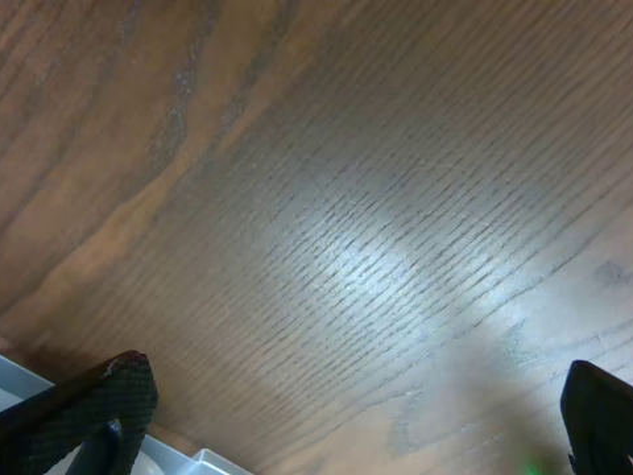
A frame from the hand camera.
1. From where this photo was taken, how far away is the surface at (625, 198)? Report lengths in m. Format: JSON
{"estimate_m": 0.198}
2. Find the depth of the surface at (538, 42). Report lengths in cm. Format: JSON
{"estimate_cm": 16.8}
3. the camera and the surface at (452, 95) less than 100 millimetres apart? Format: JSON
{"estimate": false}
